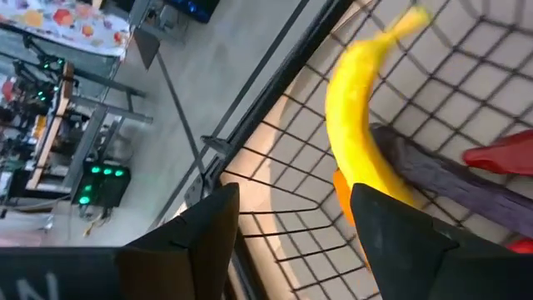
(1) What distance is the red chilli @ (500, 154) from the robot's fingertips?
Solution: approx. 16.6 cm
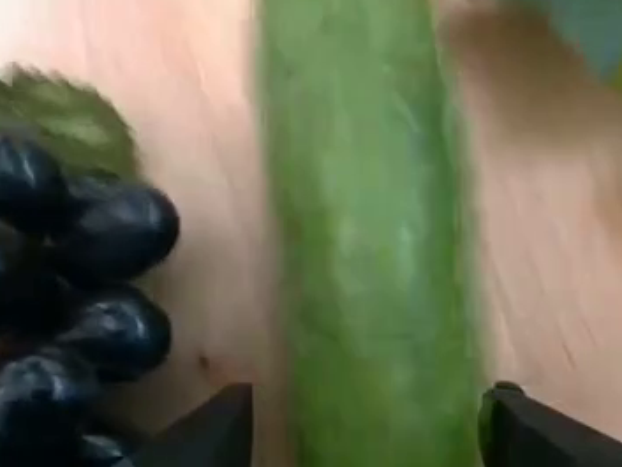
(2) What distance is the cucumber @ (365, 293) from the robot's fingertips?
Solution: approx. 2.4 cm
